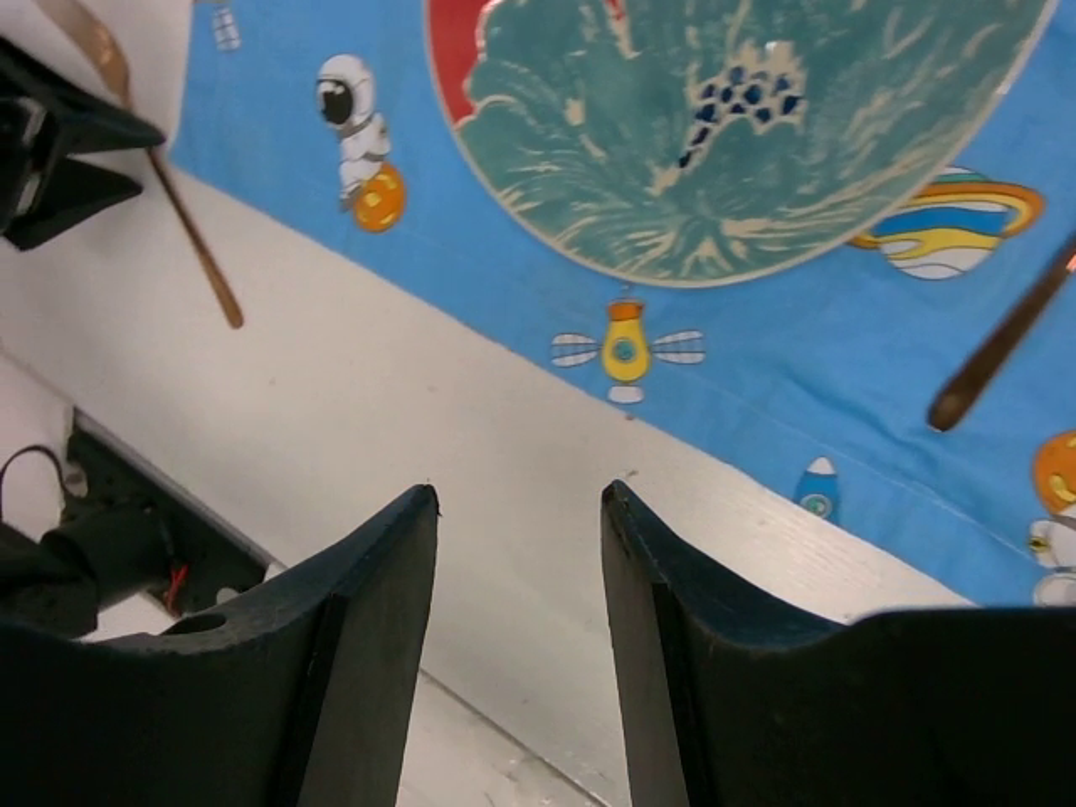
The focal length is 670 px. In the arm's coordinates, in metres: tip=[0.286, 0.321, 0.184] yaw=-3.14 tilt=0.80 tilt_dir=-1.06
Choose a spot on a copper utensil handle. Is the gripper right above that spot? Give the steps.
Copper utensil handle: at (1004, 337)
Spot straight below the gripper: (689, 389)
Offset right in the image ≈ 0.110 m
Offset up in the image ≈ 0.026 m
Image right, in the arm's axes = (cos(yaw), sin(yaw)) = (cos(-3.14), sin(-3.14)) = (-1.000, -0.002)
Image up, in the arm's axes = (-sin(yaw), cos(yaw)) = (0.002, -1.000)
Move = offset right × image right + offset up × image up = 0.110 × (-1.000, -0.002) + 0.026 × (0.002, -1.000) = (-0.110, -0.026) m
Target = tip + move = (0.286, 0.321) + (-0.110, -0.026) = (0.176, 0.295) m
Distance to move = √((-0.110)² + (-0.026)²) = 0.113 m
Lined up (within 0.02 m)? 0.113 ≥ 0.02, so no
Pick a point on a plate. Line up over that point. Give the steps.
Plate: at (723, 118)
Spot straight below the gripper: (689, 389)
Offset right in the image ≈ 0.014 m
Offset up in the image ≈ 0.104 m
Image right, in the arm's axes = (cos(yaw), sin(yaw)) = (cos(-3.14), sin(-3.14)) = (-1.000, -0.002)
Image up, in the arm's axes = (-sin(yaw), cos(yaw)) = (0.002, -1.000)
Move = offset right × image right + offset up × image up = 0.014 × (-1.000, -0.002) + 0.104 × (0.002, -1.000) = (-0.014, -0.104) m
Target = tip + move = (0.286, 0.321) + (-0.014, -0.104) = (0.272, 0.217) m
Distance to move = √((-0.014)² + (-0.104)²) = 0.105 m
Lined up before moving (within 0.02 m)? 0.105 ≥ 0.02, so no
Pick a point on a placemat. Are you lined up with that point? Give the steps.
Placemat: at (757, 370)
Spot straight below the gripper: (689, 389)
Offset right in the image ≈ 0.028 m
Offset up in the image ≈ 0.009 m
Image right, in the arm's axes = (cos(yaw), sin(yaw)) = (cos(-3.14), sin(-3.14)) = (-1.000, -0.002)
Image up, in the arm's axes = (-sin(yaw), cos(yaw)) = (0.002, -1.000)
Move = offset right × image right + offset up × image up = 0.028 × (-1.000, -0.002) + 0.009 × (0.002, -1.000) = (-0.028, -0.009) m
Target = tip + move = (0.286, 0.321) + (-0.028, -0.009) = (0.258, 0.312) m
Distance to move = √((-0.028)² + (-0.009)²) = 0.029 m
Lined up (within 0.02 m)? 0.029 ≥ 0.02, so no
